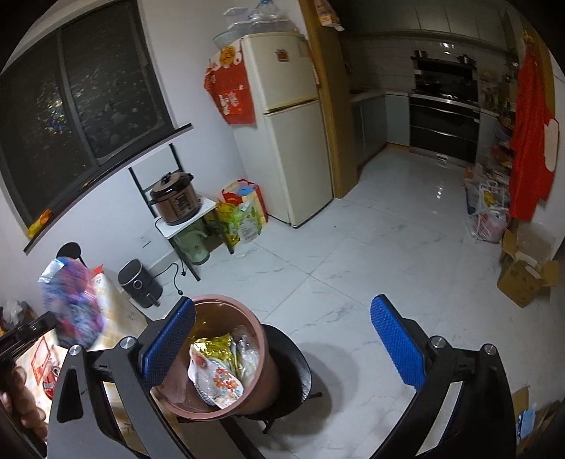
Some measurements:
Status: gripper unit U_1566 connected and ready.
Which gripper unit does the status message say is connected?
U_1566
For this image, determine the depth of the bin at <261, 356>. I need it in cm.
Depth: 30.9cm.
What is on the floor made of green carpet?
The floor is pale, shiny tile, not green carpet.
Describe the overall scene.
This is a home interior with a shiny pale tiled floor, a fridge against the wall and a kitchen area at the back. Blue-padded gripper fingers reach in from the bottom, near a round bin holding plastic wrappers. A dark window is on the left, and bags and cardboard boxes sit around the room.
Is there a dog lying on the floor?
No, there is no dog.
